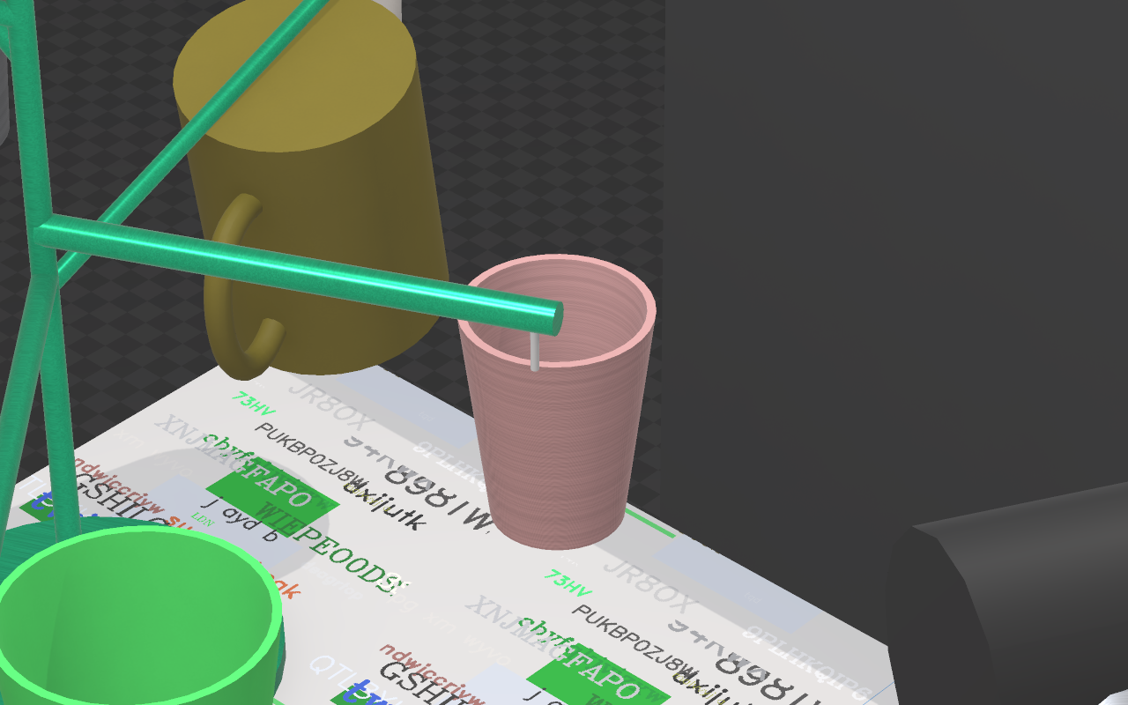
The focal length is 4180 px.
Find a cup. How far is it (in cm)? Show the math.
Pixel: (560, 410)
Edges: (521, 543), (566, 255)
Size in the image = √((566 - 521)² + (543 - 255)²) = 291 px
Physical size ≈ 9.8 cm
Distance from the camera = focal length · physical size / size in the image = 4180 · 9.8 / 291 = 140.8 cm
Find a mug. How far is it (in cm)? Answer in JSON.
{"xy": [313, 181], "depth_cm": 144.1}
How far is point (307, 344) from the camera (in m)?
1.498
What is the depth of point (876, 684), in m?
1.486
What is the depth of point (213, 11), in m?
3.247
